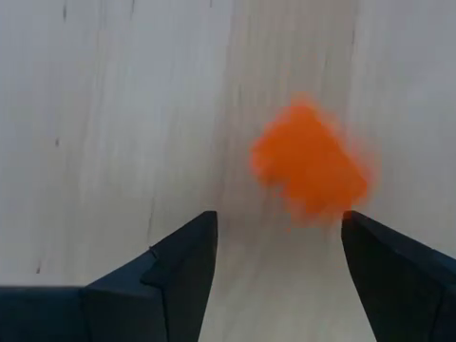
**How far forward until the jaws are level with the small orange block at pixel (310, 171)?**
1.2 cm

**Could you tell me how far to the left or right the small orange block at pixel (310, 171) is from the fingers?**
right 1.3 cm

